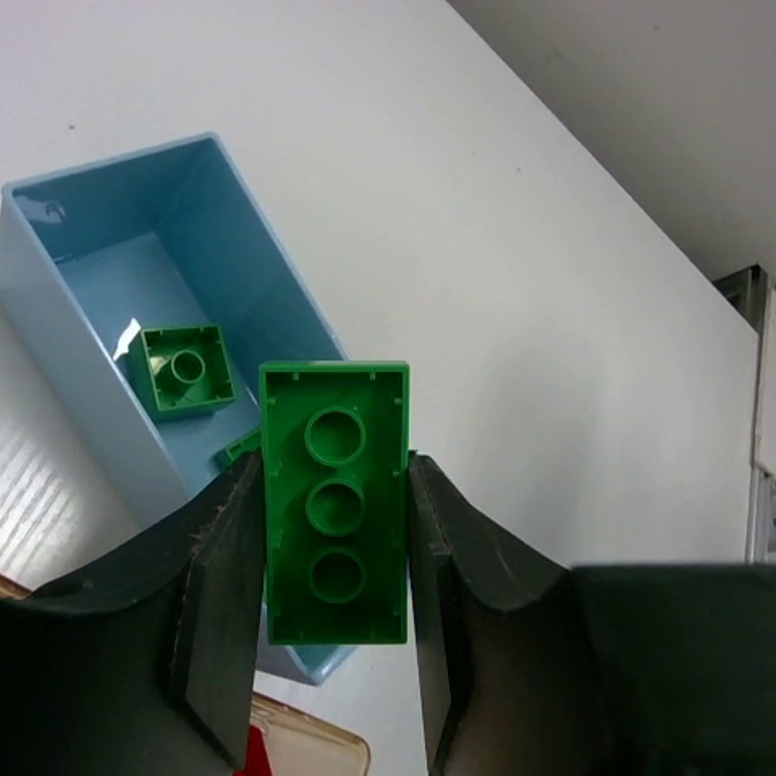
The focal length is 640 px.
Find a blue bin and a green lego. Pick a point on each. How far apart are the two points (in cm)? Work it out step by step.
Blue bin: pixel (154, 238), depth ≈ 26.7 cm
Green lego: pixel (333, 416), depth ≈ 13.4 cm
Offset across the image ≈ 10.8 cm
Depth offset = 26.7 - 13.4 = 13.3 cm
Straight-line distance = √(offset across the image² + depth offset²) = √(10.8² + 13.3²) = 17.1 cm
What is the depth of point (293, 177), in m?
0.322
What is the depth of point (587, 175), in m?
0.479
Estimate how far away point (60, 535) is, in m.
0.222
